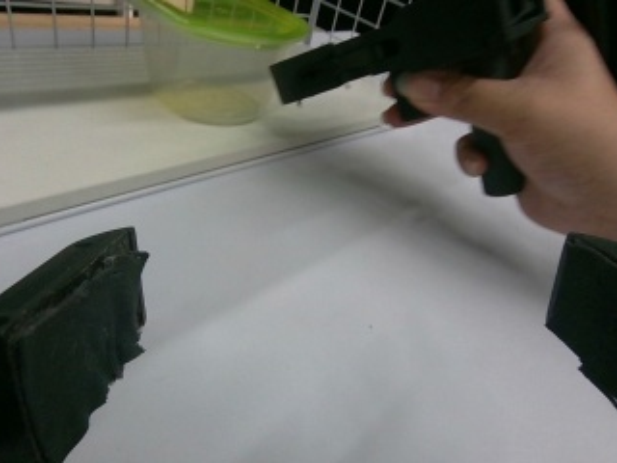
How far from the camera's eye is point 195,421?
0.139 m

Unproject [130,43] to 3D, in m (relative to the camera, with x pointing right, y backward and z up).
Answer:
(-0.142, -0.331, 0.150)

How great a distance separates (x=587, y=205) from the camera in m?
0.208

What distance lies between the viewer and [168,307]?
170 mm

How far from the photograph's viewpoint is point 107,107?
24.9 centimetres

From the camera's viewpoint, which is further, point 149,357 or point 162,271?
point 162,271

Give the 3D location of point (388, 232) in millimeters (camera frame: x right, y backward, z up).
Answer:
(48, -253, -1)

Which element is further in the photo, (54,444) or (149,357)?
(149,357)

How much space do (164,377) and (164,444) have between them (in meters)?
0.023

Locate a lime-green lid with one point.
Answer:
(232, 18)

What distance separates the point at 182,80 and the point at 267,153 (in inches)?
2.64

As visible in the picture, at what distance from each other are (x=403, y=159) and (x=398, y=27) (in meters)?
0.158

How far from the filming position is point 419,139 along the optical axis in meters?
0.375

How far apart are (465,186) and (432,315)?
0.157m

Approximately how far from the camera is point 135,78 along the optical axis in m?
0.288

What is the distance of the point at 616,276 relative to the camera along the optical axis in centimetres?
7.7

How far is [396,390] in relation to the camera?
0.169 metres

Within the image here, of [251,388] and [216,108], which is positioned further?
[216,108]
